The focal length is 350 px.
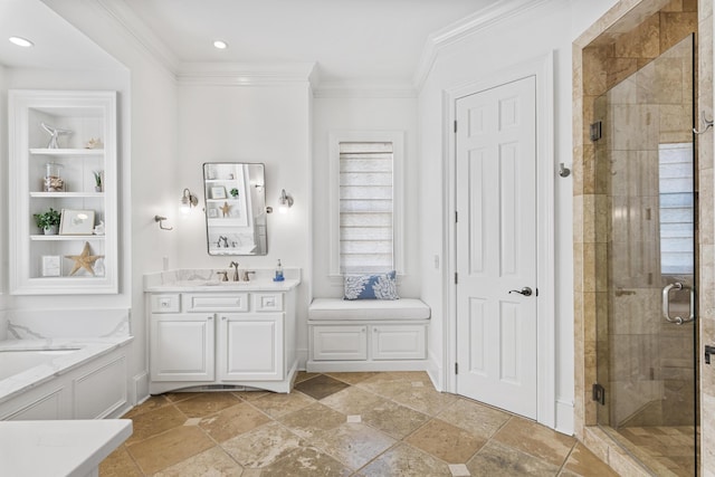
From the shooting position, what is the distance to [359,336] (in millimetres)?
3439

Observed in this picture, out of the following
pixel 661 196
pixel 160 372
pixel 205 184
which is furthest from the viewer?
pixel 205 184

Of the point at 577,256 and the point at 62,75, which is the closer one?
the point at 577,256

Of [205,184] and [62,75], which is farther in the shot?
[205,184]

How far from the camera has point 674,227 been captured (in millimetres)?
1853

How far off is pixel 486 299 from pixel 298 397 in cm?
172

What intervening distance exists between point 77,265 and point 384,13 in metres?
3.17

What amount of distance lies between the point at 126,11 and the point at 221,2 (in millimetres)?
723

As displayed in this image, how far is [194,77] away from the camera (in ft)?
11.4

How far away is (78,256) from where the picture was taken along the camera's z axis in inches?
111

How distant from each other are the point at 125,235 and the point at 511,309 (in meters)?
3.03

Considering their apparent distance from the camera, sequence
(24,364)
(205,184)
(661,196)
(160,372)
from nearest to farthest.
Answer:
(661,196)
(24,364)
(160,372)
(205,184)

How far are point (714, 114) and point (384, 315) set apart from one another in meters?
2.64

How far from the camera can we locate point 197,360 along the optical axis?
2918 mm

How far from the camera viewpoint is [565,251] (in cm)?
233

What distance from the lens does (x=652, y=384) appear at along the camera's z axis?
6.59 ft

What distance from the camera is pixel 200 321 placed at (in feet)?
9.54

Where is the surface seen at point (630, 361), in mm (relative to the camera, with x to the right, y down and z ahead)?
(1647, 741, 2096)

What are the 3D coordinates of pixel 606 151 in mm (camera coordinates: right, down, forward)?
(1550, -543, 2168)

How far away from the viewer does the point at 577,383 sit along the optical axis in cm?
227

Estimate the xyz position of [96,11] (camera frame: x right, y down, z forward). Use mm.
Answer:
(-1798, -1563, 2396)

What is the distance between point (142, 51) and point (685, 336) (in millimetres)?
4206

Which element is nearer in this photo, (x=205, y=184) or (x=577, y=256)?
(x=577, y=256)
